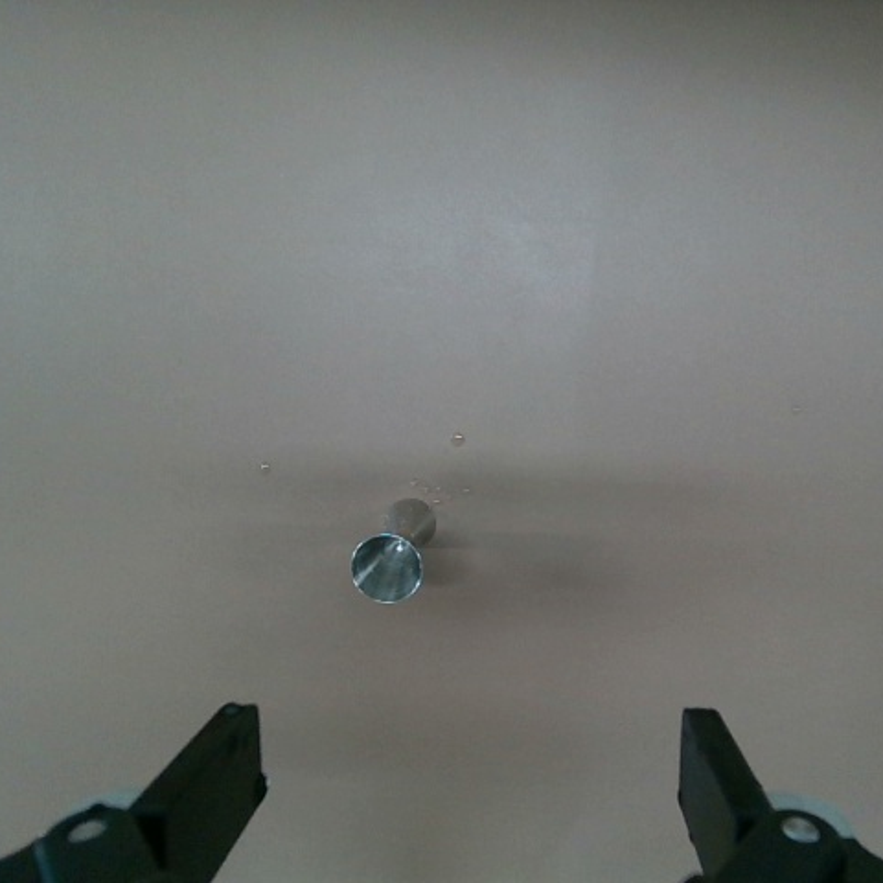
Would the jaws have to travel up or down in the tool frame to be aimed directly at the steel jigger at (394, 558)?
Down.
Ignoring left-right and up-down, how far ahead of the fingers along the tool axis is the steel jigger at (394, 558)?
30.9 cm.
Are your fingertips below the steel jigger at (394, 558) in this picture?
Yes.
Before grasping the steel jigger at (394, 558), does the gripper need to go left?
Yes.
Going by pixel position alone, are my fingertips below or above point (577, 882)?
Above.
